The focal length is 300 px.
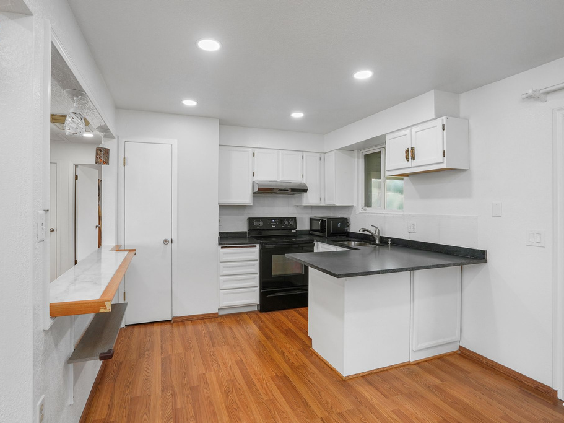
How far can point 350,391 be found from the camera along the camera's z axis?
220 centimetres

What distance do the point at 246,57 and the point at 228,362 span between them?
96.5 inches

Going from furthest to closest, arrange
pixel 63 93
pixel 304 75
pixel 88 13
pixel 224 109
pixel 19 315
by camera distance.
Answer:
pixel 224 109 → pixel 304 75 → pixel 63 93 → pixel 88 13 → pixel 19 315

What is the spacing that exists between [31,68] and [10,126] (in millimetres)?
243

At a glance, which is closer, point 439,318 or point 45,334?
point 45,334

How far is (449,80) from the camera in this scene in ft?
8.46

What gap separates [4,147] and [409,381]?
2.85 metres

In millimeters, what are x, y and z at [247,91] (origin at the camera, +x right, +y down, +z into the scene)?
(-322, -1123, 2820)

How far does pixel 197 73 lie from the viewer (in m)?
2.43

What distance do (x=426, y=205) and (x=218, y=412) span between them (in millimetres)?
2680

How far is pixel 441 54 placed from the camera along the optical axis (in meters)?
2.14

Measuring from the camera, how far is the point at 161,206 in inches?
135

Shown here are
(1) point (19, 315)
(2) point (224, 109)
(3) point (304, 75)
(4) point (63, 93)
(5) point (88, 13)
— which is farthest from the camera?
(2) point (224, 109)

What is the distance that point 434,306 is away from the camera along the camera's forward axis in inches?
106

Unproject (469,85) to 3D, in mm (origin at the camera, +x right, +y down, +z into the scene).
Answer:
(1626, -1097, 2680)

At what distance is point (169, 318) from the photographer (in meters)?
3.46

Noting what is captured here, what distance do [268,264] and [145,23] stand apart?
9.30 feet

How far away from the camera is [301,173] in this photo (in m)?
4.40

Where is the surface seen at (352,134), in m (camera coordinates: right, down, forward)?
(0.91, -1.00, 3.94)

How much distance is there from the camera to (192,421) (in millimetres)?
1867

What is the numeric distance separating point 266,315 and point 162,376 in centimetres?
159

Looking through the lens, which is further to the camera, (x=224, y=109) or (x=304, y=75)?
(x=224, y=109)

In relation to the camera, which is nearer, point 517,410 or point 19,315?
point 19,315
